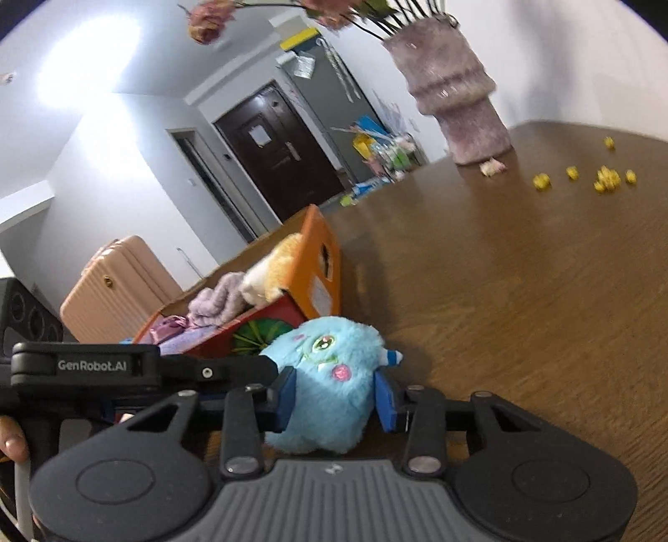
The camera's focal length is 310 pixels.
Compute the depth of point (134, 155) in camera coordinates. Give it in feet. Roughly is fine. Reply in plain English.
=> Approximately 7 ft.
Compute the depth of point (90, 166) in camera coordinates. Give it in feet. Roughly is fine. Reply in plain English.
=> Approximately 7 ft.
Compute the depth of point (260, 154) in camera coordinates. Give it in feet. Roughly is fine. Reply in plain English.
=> Approximately 14 ft.
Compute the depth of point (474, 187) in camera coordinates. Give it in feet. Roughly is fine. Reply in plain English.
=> Approximately 1 ft.
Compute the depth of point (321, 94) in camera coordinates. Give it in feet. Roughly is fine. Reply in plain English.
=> Approximately 8 ft.
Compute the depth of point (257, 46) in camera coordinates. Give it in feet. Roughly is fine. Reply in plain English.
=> Approximately 10 ft.
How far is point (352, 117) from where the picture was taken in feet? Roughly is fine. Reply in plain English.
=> The depth is 8 ft.
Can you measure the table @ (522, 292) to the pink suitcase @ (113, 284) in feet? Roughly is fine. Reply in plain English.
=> Around 2 ft, point to point.
